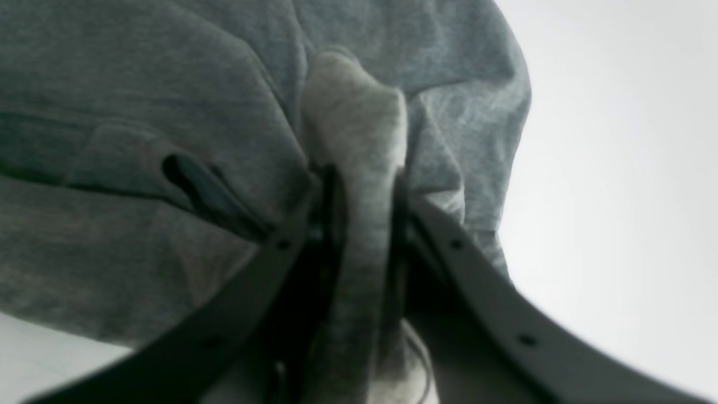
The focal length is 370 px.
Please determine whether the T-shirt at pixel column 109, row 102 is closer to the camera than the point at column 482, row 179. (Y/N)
Y.
